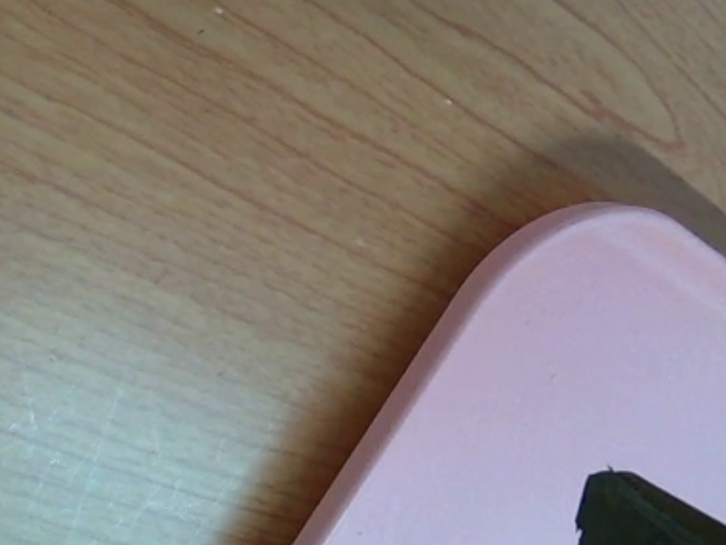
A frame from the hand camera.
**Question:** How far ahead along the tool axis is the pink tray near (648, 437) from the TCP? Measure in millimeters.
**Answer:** 83 mm

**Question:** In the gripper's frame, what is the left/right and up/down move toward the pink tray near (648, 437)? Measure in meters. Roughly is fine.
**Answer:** 0.10 m right / 0.05 m down

